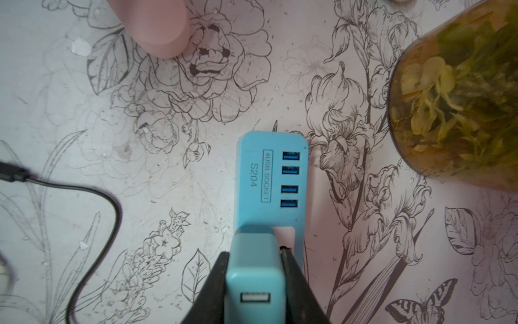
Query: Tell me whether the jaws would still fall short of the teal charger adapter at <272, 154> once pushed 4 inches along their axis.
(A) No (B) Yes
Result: A
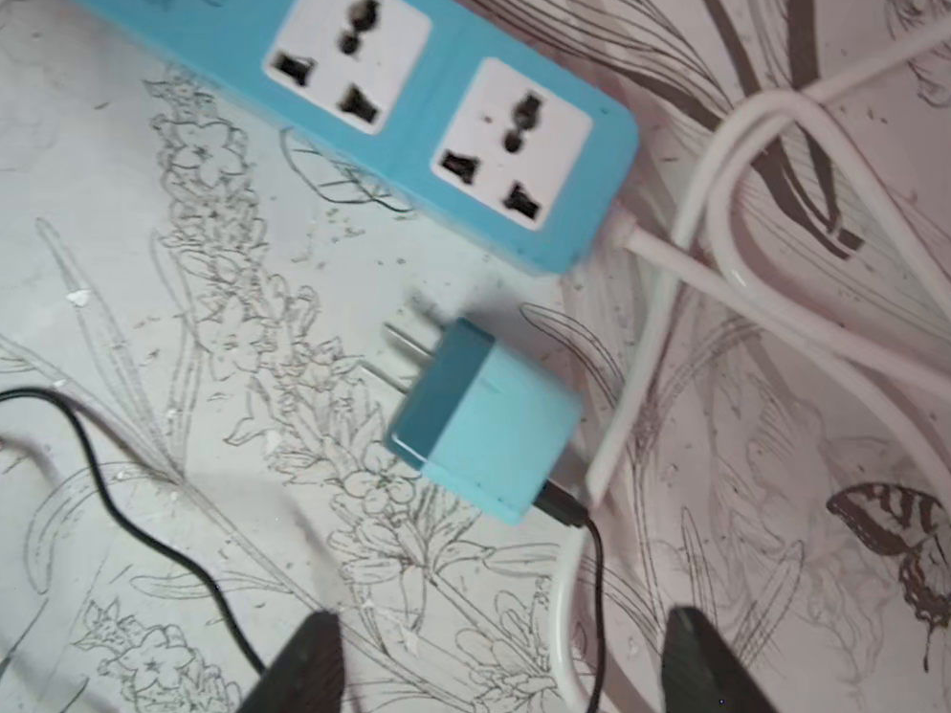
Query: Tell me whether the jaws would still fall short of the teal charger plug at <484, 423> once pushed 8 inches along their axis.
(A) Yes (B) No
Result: B
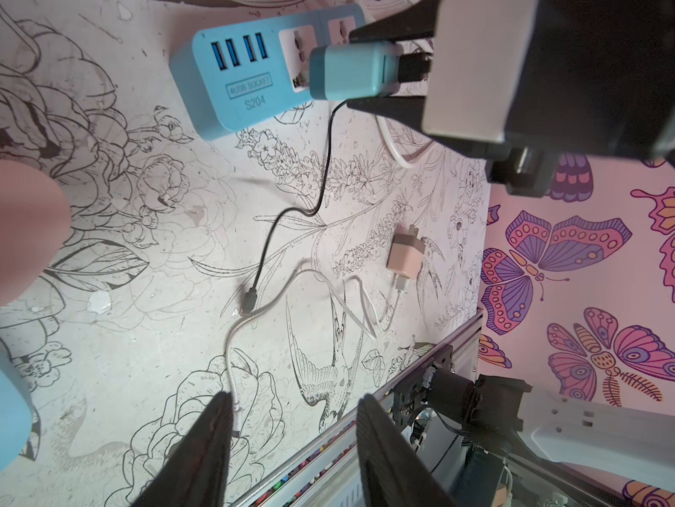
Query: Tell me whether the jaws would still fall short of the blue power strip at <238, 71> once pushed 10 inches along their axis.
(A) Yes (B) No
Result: B
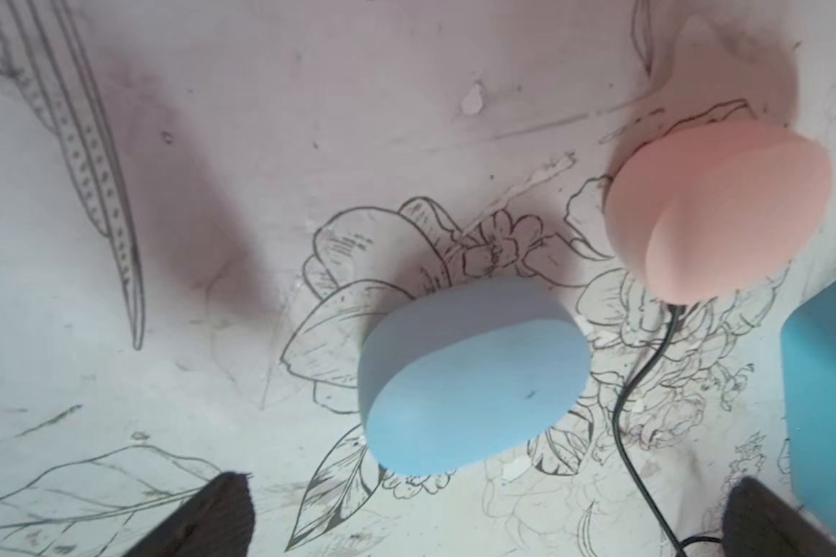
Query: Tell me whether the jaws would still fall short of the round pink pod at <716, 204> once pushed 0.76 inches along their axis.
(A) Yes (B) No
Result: A
